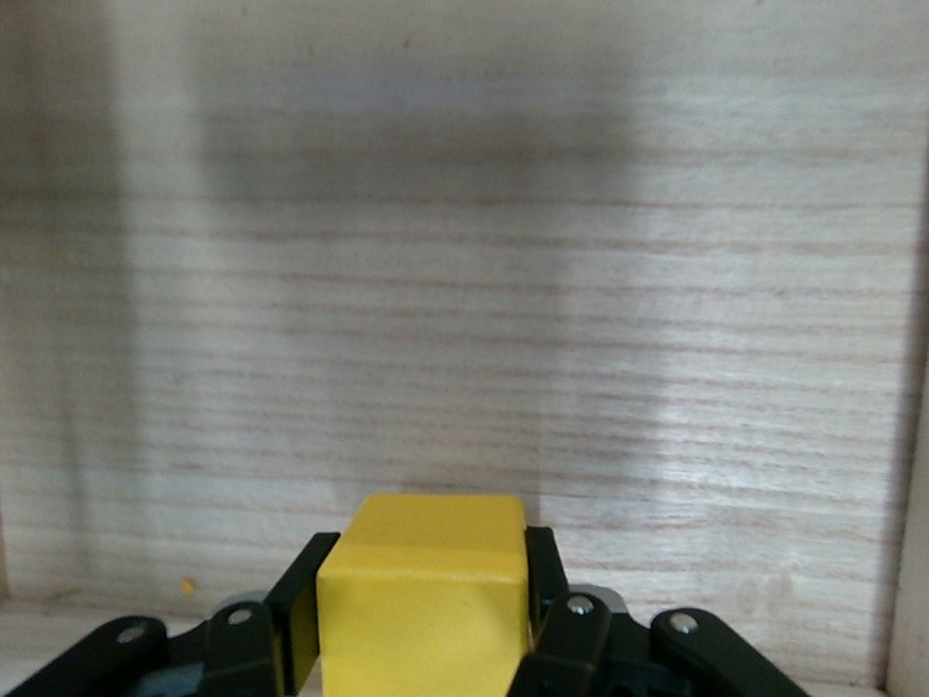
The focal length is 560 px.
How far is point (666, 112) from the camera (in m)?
0.158
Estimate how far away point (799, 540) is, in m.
0.168
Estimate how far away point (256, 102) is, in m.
0.172
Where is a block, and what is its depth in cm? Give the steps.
Pixel: (424, 581)
Endpoints: (318, 595), (527, 595)
Apparent size = 527 - 318 = 209 px
Real size ≈ 4.8 cm
Distance = focal length * real size / apparent size = 560 * 4.8 / 209 = 12.9 cm
